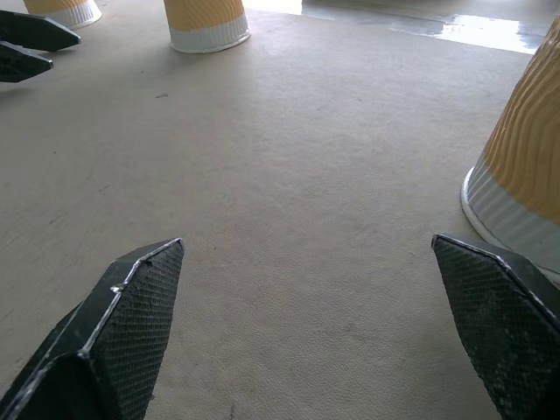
<question>Tell me if the point at (155,151) is nearer to the camera than 0.33m.</question>
<answer>Yes</answer>
<question>Tell me if the point at (500,405) is nearer to the camera than 0.031m.</question>
<answer>No</answer>
<question>Tell me if the point at (68,33) is nearer to the camera than 0.71m.</question>
<answer>Yes</answer>
<question>Tell me if the point at (270,345) is nearer to the camera than 0.2m.</question>
<answer>Yes</answer>
